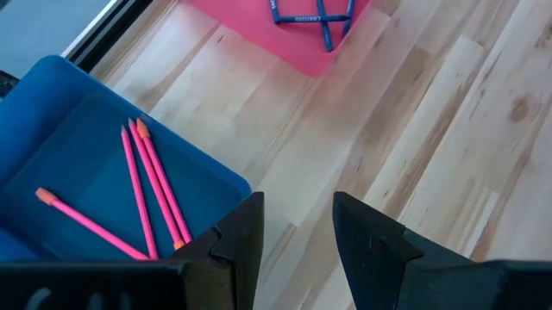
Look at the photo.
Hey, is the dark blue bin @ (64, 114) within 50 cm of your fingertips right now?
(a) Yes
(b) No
a
